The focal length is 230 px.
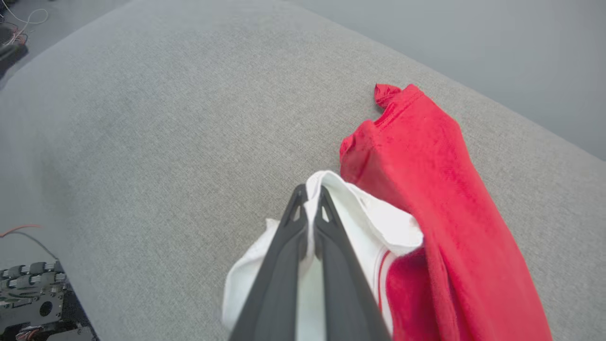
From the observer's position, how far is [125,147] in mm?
277

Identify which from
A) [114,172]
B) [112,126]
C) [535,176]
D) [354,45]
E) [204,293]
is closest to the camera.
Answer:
[204,293]

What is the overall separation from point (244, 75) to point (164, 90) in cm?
10.9

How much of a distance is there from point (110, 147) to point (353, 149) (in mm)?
293

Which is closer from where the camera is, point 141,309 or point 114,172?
point 141,309

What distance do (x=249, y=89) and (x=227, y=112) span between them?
0.045m

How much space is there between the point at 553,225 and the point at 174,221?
371 millimetres

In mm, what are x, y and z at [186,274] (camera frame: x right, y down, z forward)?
(-106, 95, 212)

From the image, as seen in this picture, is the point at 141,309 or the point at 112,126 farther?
the point at 112,126

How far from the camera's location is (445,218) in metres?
0.198

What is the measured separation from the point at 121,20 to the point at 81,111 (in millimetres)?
218

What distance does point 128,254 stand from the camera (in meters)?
0.226

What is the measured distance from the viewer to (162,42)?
0.360 metres

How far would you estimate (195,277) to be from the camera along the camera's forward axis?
8.26 inches

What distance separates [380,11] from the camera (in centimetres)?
52.1

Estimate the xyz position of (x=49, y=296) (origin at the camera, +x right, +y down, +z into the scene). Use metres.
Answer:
(-0.448, 0.223, 0.386)

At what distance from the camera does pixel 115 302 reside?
21.2 cm

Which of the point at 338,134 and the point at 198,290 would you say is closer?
the point at 198,290

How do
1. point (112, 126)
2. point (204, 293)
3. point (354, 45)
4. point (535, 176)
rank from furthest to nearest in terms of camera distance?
point (354, 45) > point (112, 126) > point (535, 176) > point (204, 293)

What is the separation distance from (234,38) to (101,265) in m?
0.339

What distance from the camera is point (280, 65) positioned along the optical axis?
12.48 inches

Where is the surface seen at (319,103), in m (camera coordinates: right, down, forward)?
(0.022, -0.081, 0.281)

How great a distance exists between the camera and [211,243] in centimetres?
21.9
